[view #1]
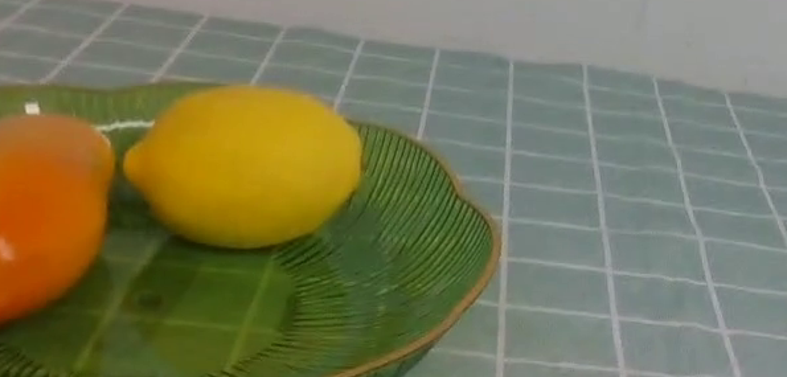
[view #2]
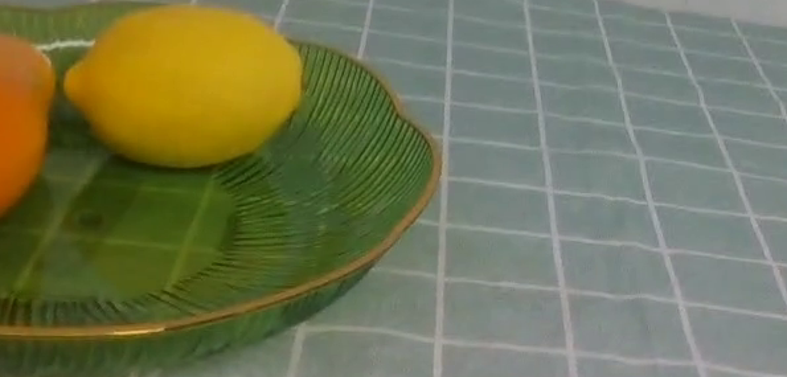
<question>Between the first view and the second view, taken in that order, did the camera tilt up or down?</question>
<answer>down</answer>
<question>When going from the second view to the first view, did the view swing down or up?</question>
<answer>up</answer>
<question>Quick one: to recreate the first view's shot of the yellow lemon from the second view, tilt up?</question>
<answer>yes</answer>
